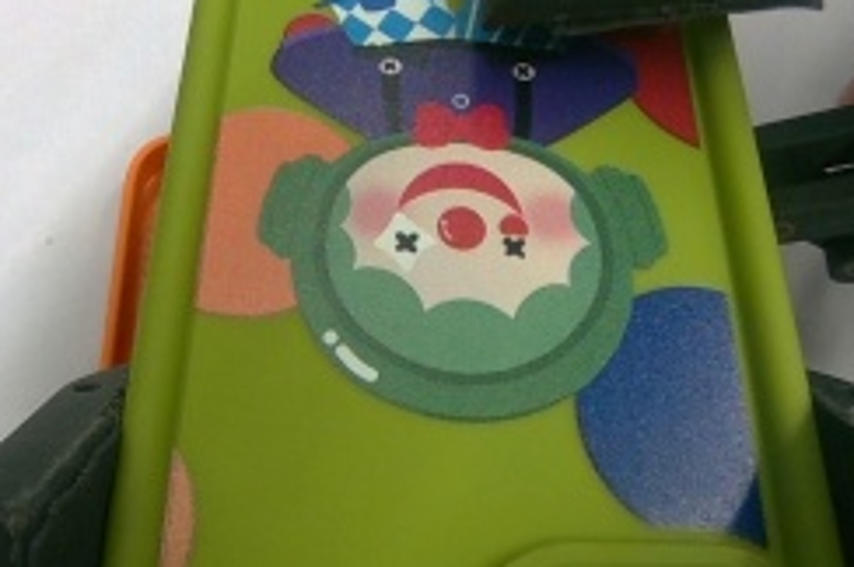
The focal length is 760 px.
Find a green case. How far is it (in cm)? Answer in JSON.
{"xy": [474, 561], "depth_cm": 7.4}
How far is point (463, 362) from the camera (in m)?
0.082
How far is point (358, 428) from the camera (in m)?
0.079
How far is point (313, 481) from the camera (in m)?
0.077
